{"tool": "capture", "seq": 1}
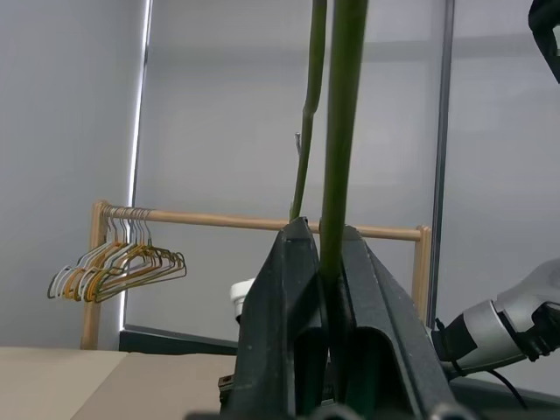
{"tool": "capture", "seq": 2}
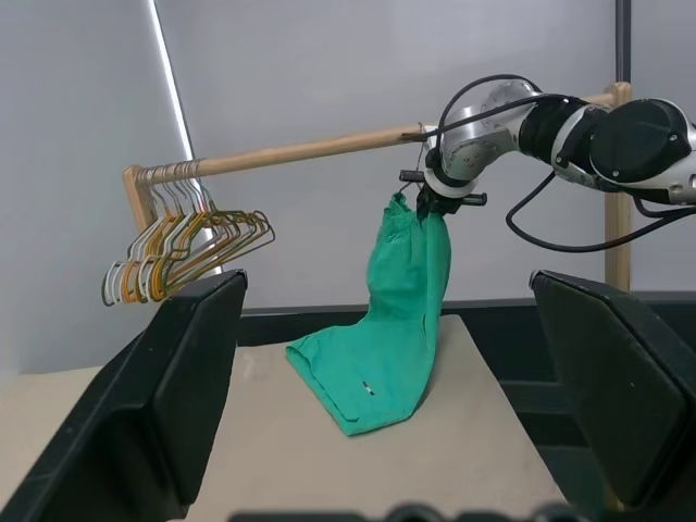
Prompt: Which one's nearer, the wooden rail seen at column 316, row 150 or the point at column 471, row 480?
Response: the point at column 471, row 480

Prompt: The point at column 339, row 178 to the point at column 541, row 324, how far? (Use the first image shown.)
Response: approximately 379 mm

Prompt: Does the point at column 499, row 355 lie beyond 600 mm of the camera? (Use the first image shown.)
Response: no

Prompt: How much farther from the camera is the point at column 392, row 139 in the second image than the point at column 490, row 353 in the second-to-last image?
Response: 255 mm

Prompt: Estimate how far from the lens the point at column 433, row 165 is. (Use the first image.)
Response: approximately 1272 mm

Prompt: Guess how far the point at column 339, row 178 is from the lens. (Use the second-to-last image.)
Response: approximately 63 mm

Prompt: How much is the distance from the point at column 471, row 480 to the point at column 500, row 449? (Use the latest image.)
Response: approximately 49 mm

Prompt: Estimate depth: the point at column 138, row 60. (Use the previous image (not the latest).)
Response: approximately 1374 mm

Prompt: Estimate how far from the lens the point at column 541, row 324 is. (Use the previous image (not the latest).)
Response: approximately 331 mm

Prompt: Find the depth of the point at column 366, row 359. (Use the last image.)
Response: approximately 607 mm

